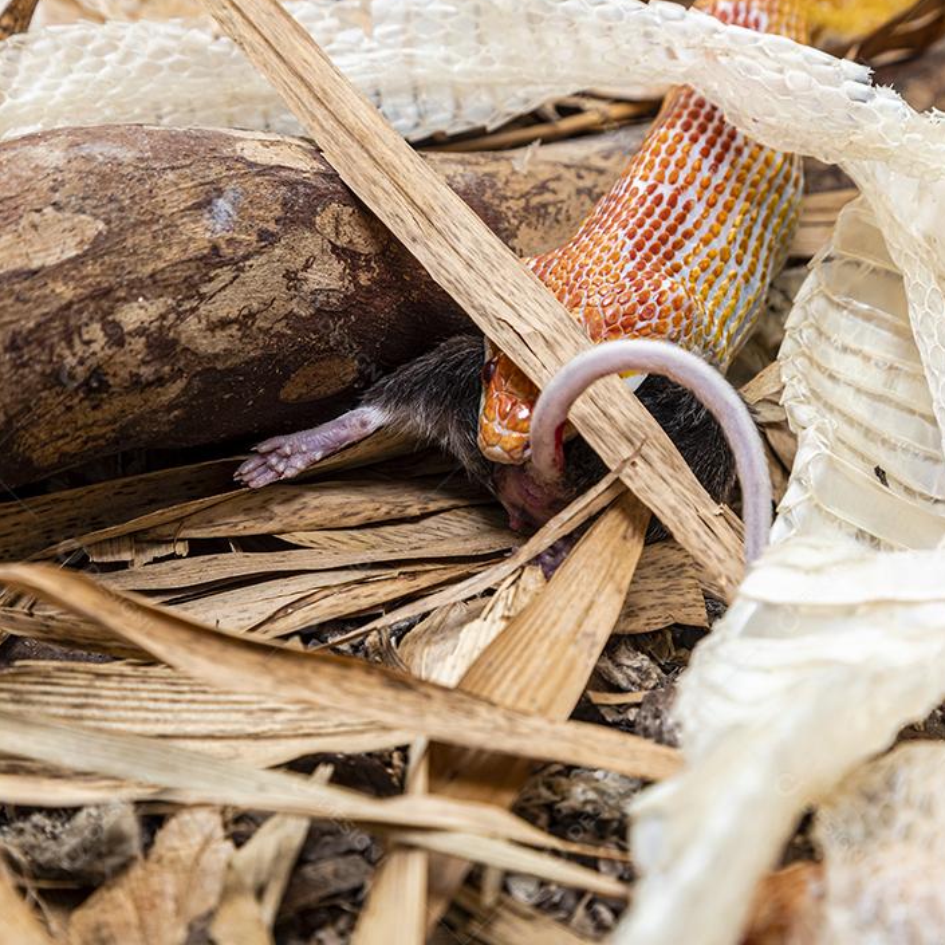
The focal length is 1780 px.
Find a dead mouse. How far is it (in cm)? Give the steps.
Pixel: (536, 484)
Endpoints: (259, 445), (753, 428)
Apparent span = √((753 - 259)² + (445 - 428)²) = 494 px
Real span ≈ 6.0 cm
Distance from the camera = focal length · real span / apparent span = 1780 · 6.0 / 494 = 21.6 cm
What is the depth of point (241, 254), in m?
0.205
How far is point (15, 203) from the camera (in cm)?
19.6
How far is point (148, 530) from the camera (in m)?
0.215
